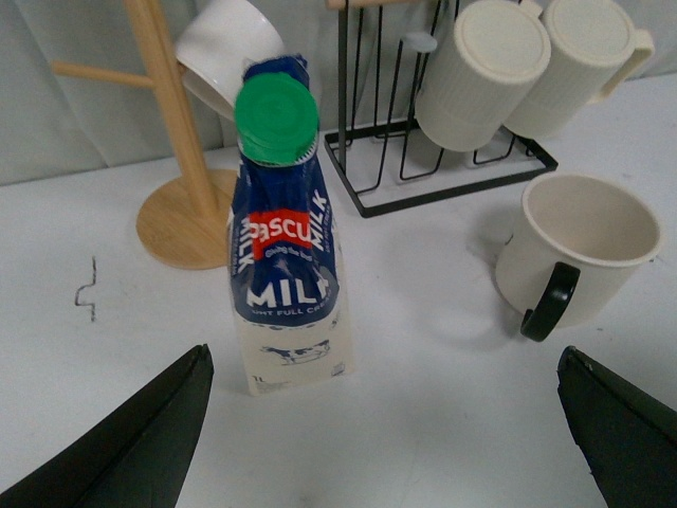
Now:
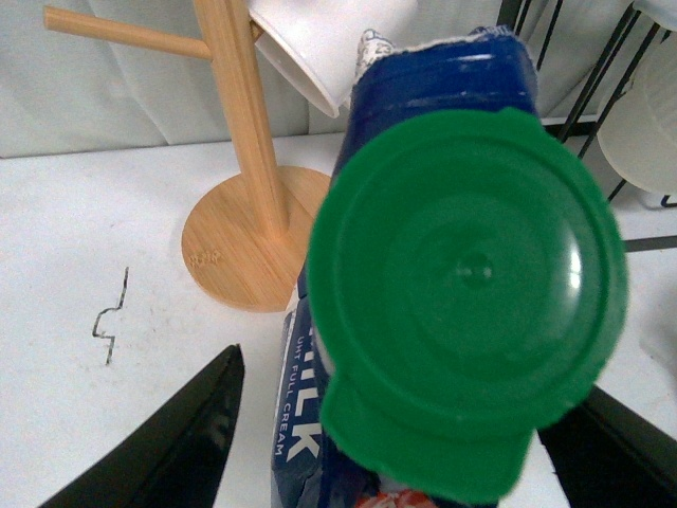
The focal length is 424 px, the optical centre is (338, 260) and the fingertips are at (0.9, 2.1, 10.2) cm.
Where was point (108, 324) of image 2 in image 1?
[87, 296]
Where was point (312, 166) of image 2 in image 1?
[229, 167]
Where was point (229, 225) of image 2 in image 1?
[172, 214]
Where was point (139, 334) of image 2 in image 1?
[113, 298]
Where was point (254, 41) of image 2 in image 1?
[181, 76]
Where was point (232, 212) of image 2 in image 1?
[173, 205]
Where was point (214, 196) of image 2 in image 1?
[156, 196]
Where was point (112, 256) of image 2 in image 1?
[79, 251]
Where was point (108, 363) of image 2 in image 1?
[93, 321]
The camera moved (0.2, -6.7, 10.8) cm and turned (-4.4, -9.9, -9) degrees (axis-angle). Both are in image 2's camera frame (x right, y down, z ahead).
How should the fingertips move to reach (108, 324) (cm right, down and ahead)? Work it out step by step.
Match in image 1: (87, 296)
Lens distortion: small
Without the rotation = (87, 296) rotated by (4.4, 9.9, 9) degrees = (178, 231)
Shift in y = 231 − 324 = -93 px
Pixels from centre = 231 − 260 = -29 px
Depth = (focal length × move down − pixels from centre × move ahead) ÷ shift = (424 × (-6.7) − (-29) × 10.8) ÷ (-93) = (-2840.8 − (-313.2)) ÷ (-93) = -2527.6 ÷ (-93) = 27.2 cm
Right of the camera = (x − centre x) × depth ÷ focal length = (108 − 338) × 27.2 ÷ 424 = -14.8 cm
Down from the camera = (y − centre y) × depth ÷ focal length = (324 − 260) × 27.2 ÷ 424 = 4.1 cm
Offset = (right, down, depth) − fingertips = (-14.8, 4.1, 27.2) − (0.9, 2.1, 10.2) = (-15.7, 2.0, 17.0) cm
Between the fingers? no
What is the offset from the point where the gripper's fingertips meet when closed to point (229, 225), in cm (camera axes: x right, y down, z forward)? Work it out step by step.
Match in image 1: (172, 214)
Lens distortion: small
Without the rotation = (172, 214) rotated by (4.4, 9.9, 9) degrees = (261, 165)
Shift in y = 165 − 225 = -60 px
Pixels from centre = 165 − 260 = -95 px
Depth = (focal length × move down − pixels from centre × move ahead) ÷ shift = (424 × (-6.7) − (-95) × 10.8) ÷ (-60) = (-2840.8 − (-1026)) ÷ (-60) = -1814.8 ÷ (-60) = 30.2 cm
Right of the camera = (x − centre x) × depth ÷ focal length = (229 − 338) × 30.2 ÷ 424 = -7.8 cm
Down from the camera = (y − centre y) × depth ÷ focal length = (225 − 260) × 30.2 ÷ 424 = -2.5 cm
Offset = (right, down, depth) − fingertips = (-7.8, -2.5, 30.2) − (0.9, 2.1, 10.2) = (-8.7, -4.6, 20.0) cm
Between the fingers? no
